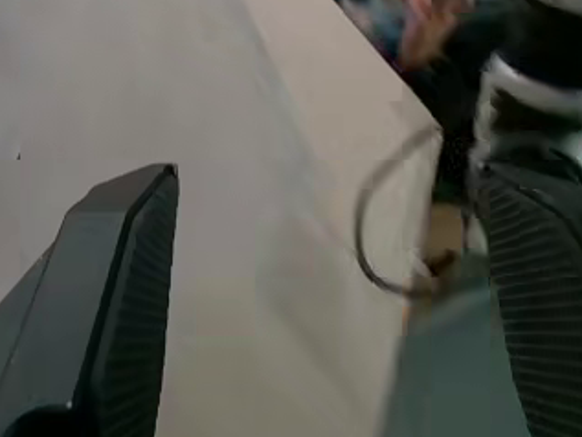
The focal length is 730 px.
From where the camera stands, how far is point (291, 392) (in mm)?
340

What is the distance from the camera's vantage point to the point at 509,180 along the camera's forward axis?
97mm

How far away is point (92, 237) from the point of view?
0.074 meters

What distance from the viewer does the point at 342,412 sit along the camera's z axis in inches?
14.22

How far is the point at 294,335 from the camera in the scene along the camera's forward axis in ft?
1.195

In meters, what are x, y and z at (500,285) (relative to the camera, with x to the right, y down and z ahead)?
(0.027, 0.009, 0.099)

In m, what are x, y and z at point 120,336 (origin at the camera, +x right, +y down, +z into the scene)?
(-0.016, 0.011, 0.067)

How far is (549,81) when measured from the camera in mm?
346

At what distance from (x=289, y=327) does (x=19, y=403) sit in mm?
307

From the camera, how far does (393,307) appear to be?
1.439ft

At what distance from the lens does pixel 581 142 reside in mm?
356

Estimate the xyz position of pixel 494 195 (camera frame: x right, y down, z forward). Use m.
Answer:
(0.028, -0.003, 0.101)

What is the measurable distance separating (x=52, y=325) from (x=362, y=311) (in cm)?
35.7

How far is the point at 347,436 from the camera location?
0.355 meters
